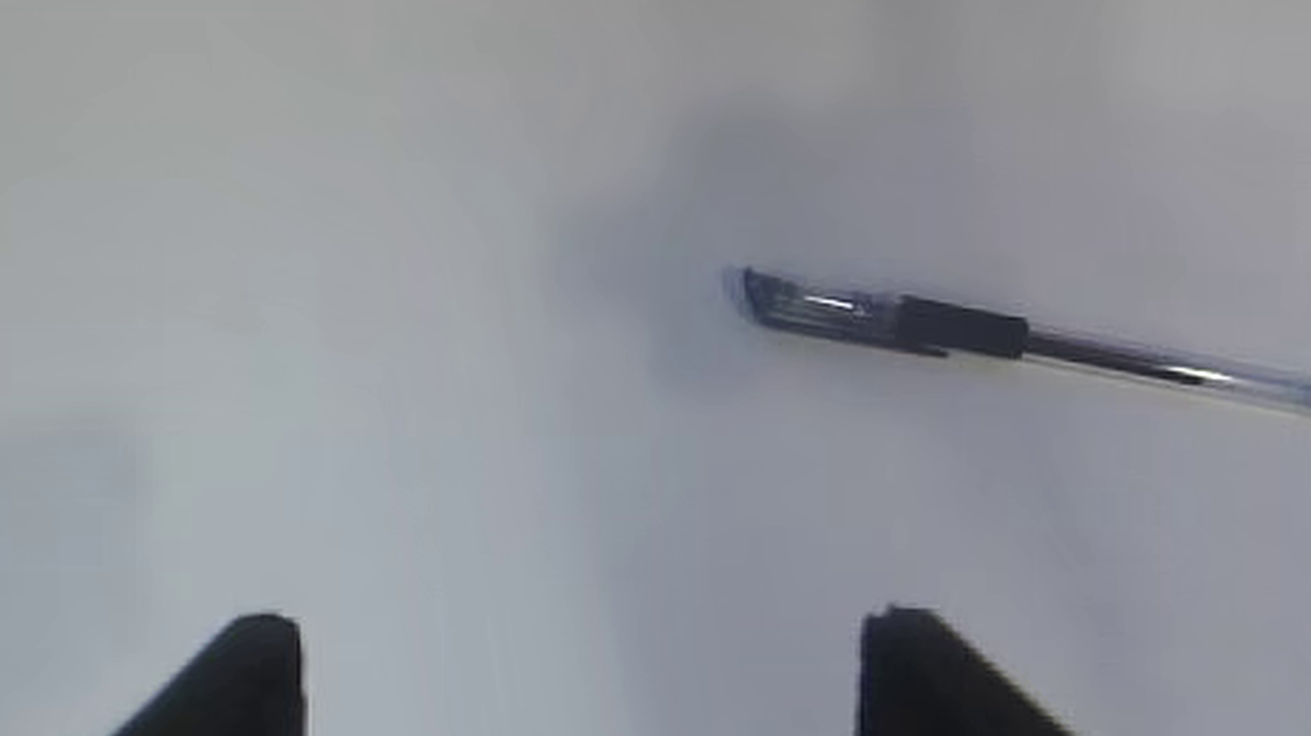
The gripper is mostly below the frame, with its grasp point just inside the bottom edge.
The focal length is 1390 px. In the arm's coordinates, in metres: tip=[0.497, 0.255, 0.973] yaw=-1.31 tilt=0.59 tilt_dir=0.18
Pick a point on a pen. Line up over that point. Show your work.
Pen: pixel (1051, 338)
Spot straight below the gripper: (519, 677)
Gap right in the image ≈ 0.126 m
Gap up in the image ≈ 0.080 m
Image right, in the arm's axes = (cos(yaw), sin(yaw)) = (cos(-1.31), sin(-1.31)) = (0.258, -0.966)
Image up, in the arm's axes = (-sin(yaw), cos(yaw)) = (0.966, 0.258)
Move = gap right × image right + gap up × image up = 0.126 × (0.258, -0.966) + 0.080 × (0.966, 0.258) = (0.110, -0.101) m
Goal = tip + move = (0.497, 0.255) + (0.110, -0.101) = (0.607, 0.154) m
Length of the move = √(0.110² + (-0.101)²) = 0.149 m
Lined up before moving (within 0.02 m)? 0.149 ≥ 0.02, so no
